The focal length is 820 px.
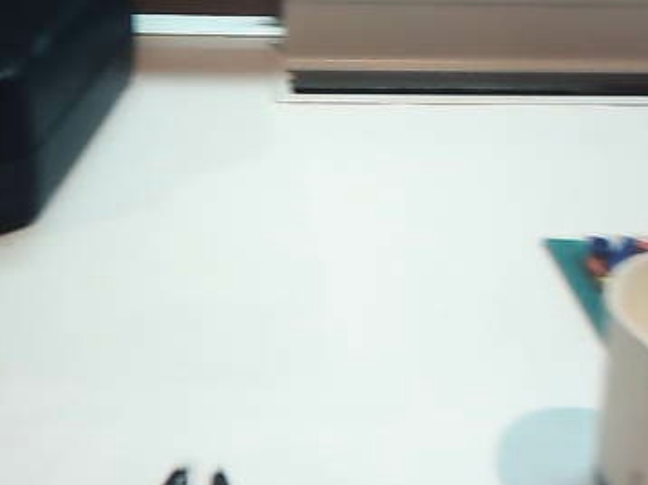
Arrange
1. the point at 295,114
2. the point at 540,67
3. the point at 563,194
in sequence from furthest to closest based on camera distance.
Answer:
the point at 540,67
the point at 295,114
the point at 563,194

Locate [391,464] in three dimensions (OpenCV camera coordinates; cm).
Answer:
(2.5, 8.2, 31.7)

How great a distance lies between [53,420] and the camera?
1.060 ft

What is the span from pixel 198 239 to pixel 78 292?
73 millimetres

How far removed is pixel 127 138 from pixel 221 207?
0.110 m

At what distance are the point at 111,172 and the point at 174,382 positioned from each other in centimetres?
19.4

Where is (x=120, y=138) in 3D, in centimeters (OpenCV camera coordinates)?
(-13.6, -6.9, 53.8)

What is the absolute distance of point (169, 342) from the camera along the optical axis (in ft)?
1.201

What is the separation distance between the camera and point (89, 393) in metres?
0.337

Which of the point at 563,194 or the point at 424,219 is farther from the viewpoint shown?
the point at 563,194

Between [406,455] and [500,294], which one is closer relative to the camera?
[406,455]

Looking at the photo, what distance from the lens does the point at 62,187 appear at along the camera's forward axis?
0.478m

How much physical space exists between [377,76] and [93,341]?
14.81 inches

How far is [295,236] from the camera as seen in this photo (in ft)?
1.472

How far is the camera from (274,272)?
41.9 centimetres

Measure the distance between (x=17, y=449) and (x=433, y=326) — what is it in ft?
0.616

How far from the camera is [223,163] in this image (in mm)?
515

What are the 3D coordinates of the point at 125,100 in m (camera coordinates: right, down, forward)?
(-0.146, -0.104, 0.592)

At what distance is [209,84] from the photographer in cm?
62.9

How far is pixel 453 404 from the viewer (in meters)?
0.347

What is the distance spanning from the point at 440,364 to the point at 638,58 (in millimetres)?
477

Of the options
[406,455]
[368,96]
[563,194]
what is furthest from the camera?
[368,96]
